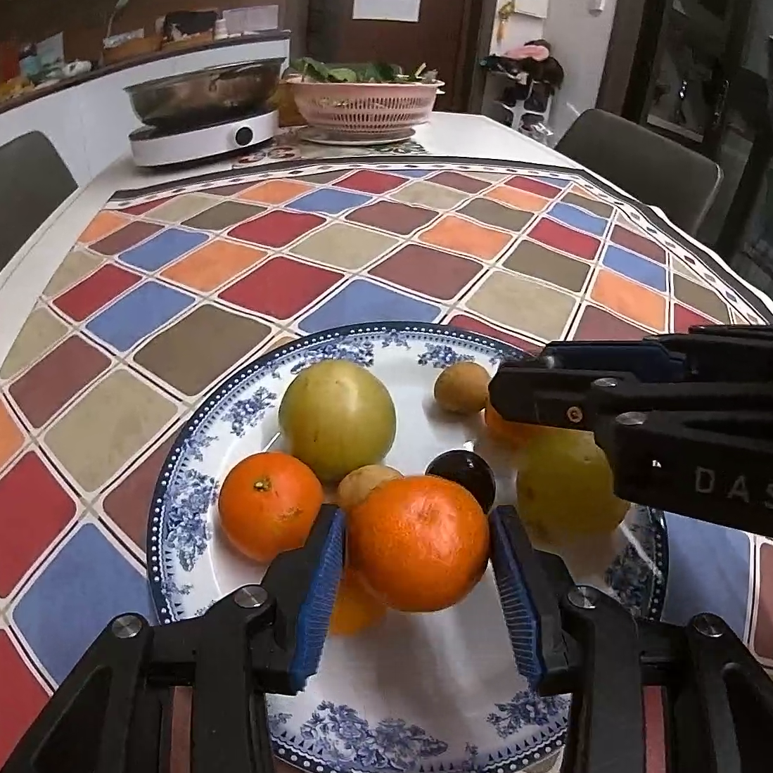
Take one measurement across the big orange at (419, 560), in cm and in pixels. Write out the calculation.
True size ≈ 3.7 cm
Opposite edges: (418, 475), (421, 613)
Size in the image = sqrt((421 - 418)^2 + (613 - 475)^2) = 138 px
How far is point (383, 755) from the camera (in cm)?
10.2
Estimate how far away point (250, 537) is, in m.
0.137
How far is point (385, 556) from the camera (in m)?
0.104
